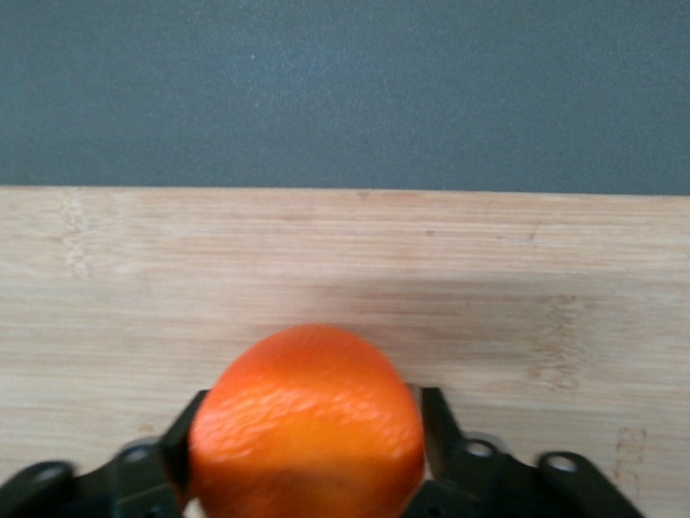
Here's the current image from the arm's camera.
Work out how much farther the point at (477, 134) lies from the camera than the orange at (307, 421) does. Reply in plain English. Depth difference is 4 cm.
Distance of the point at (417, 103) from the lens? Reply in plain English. It's about 15 cm away.
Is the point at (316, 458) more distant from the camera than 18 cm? nope
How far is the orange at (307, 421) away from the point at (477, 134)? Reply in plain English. Somewhere around 11 cm.
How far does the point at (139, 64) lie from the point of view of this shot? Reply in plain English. Somewhere near 16 cm.
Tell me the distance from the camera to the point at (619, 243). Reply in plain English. 14 cm.
